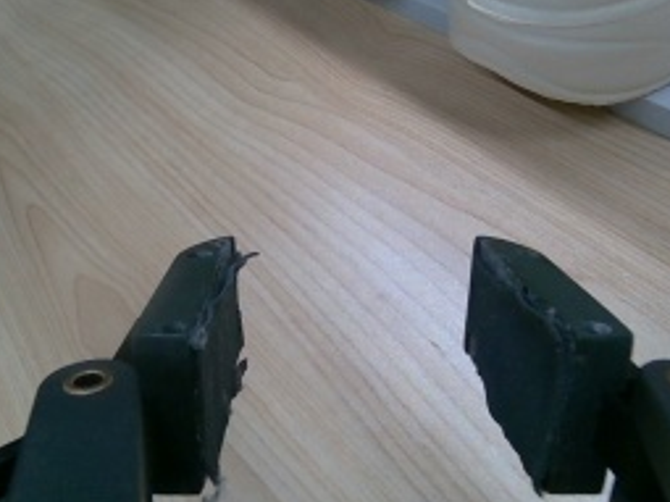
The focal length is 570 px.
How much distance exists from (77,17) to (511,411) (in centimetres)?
36.0

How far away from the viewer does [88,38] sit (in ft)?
1.085

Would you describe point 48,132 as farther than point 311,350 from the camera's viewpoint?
Yes

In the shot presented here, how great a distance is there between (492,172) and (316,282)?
0.076m

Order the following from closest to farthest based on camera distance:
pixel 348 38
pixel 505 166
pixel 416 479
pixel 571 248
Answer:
pixel 416 479
pixel 571 248
pixel 505 166
pixel 348 38

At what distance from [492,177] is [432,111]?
0.137ft

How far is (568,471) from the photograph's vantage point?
78mm

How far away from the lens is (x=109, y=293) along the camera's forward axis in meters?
0.230

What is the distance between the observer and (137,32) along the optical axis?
31.9cm

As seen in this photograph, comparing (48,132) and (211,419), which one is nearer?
(211,419)

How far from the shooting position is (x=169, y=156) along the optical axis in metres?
0.261

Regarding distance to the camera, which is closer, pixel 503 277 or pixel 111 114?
pixel 503 277

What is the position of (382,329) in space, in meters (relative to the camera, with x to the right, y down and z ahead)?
(0.016, 0.026, 0.192)

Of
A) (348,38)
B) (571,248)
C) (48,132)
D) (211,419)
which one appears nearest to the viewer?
(211,419)

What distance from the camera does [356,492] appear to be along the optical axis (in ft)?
0.551

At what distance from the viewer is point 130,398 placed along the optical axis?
0.065 metres

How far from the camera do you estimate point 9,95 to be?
322 millimetres

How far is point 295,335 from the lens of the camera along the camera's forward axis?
0.199 meters

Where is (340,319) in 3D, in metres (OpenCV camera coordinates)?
(0.002, 0.024, 0.198)

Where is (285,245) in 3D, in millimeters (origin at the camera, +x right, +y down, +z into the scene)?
(-19, -2, 219)

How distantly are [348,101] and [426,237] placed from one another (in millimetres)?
80

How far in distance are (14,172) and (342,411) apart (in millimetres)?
217

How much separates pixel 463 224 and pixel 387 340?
0.164 ft
